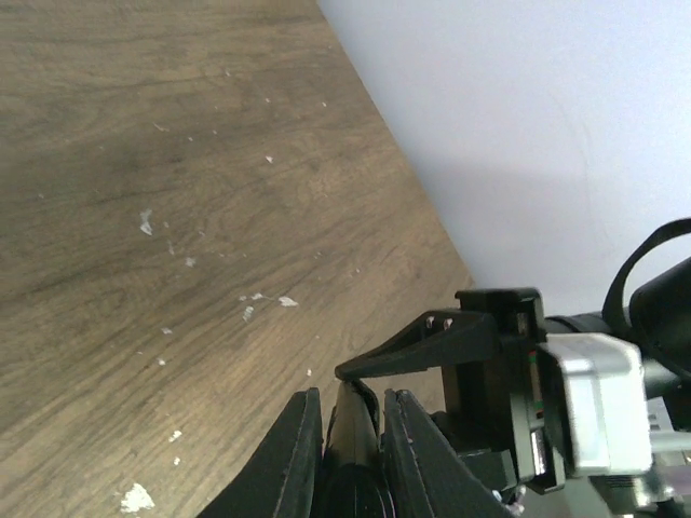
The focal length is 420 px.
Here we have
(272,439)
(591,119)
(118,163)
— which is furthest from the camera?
(591,119)

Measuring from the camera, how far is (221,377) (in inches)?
13.34

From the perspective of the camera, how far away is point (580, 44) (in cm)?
60.4

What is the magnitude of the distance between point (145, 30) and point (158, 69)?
0.142 feet

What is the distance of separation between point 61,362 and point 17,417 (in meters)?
0.036

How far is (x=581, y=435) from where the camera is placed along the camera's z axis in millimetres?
143

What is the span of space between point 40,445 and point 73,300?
0.089 metres

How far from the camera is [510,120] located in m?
0.686

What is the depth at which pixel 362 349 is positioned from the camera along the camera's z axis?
47.8cm

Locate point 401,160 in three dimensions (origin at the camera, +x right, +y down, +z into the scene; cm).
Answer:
(8.8, -17.5, 72.3)

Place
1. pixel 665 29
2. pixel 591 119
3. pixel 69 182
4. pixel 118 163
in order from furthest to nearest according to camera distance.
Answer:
pixel 591 119
pixel 665 29
pixel 118 163
pixel 69 182

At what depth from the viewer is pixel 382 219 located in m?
0.609

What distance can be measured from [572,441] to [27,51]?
422 mm

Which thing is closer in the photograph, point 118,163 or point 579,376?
point 579,376

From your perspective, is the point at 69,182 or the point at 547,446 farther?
the point at 69,182

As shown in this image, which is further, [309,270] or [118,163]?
[309,270]

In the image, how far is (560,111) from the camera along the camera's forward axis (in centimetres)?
64.9

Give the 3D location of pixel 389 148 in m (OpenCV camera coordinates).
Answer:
(0.066, -0.191, 0.706)

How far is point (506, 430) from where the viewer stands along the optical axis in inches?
8.00

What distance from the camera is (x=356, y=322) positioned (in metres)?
0.488

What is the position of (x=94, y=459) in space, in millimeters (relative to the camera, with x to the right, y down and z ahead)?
(-157, 120, 256)

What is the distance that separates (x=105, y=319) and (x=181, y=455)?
0.357 feet

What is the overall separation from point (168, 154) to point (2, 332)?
0.194 m
